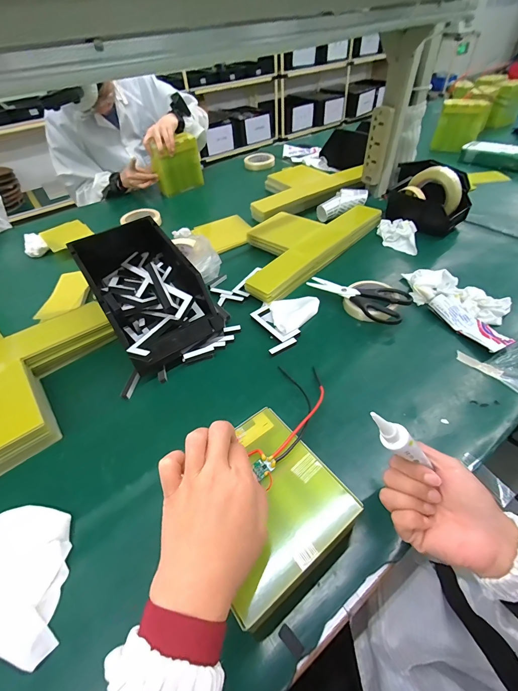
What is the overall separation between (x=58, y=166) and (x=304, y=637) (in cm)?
132.4

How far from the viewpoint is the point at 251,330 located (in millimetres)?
552

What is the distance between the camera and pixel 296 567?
0.841ft

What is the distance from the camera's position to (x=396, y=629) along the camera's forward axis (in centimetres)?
37.0

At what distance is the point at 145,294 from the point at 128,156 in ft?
2.590

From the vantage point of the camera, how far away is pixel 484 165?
104.1 centimetres

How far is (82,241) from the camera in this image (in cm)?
56.3

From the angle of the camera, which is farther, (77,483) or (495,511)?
(77,483)

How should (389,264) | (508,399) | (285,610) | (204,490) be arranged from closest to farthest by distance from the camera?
1. (204,490)
2. (285,610)
3. (508,399)
4. (389,264)

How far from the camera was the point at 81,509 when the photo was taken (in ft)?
1.198

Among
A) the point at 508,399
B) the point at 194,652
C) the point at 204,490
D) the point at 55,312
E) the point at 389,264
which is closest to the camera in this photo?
the point at 194,652

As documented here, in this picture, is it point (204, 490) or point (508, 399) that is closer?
point (204, 490)

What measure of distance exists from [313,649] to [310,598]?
0.035 meters

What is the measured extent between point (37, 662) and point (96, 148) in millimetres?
1224

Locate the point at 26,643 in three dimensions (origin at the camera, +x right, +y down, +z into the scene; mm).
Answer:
(-214, 274, 282)

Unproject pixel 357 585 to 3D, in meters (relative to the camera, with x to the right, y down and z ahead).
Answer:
(0.096, 0.235, 0.300)

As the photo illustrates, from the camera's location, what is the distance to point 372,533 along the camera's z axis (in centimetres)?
32.6

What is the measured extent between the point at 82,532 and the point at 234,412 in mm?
225

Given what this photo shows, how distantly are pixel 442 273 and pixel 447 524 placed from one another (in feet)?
1.503

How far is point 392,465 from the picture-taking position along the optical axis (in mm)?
304

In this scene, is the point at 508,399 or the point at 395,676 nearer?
the point at 395,676

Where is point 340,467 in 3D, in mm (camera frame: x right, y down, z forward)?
(102, 153, 383)

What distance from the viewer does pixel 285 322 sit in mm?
553
